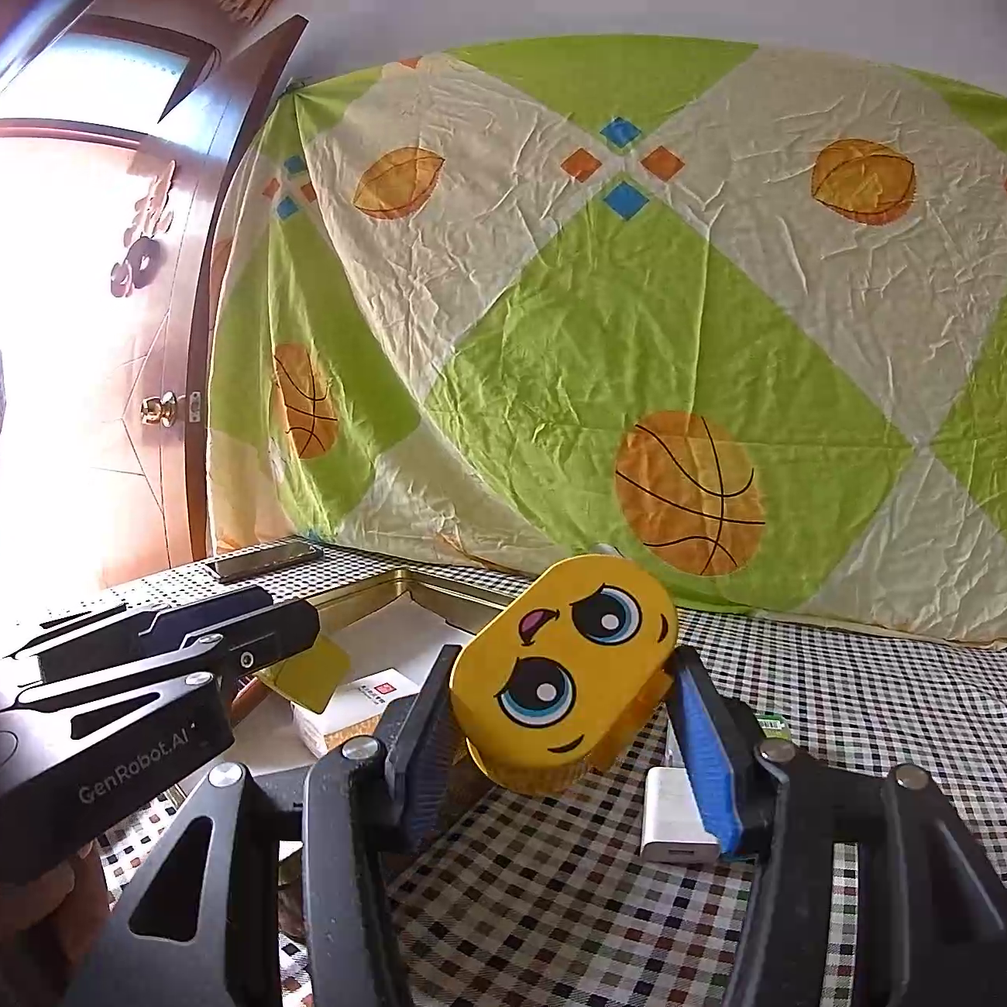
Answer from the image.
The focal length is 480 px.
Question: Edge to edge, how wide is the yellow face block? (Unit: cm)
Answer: 4.1

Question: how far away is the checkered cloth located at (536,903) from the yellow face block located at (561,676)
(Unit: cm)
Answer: 13.7

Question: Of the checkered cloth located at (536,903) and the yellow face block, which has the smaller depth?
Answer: yellow face block

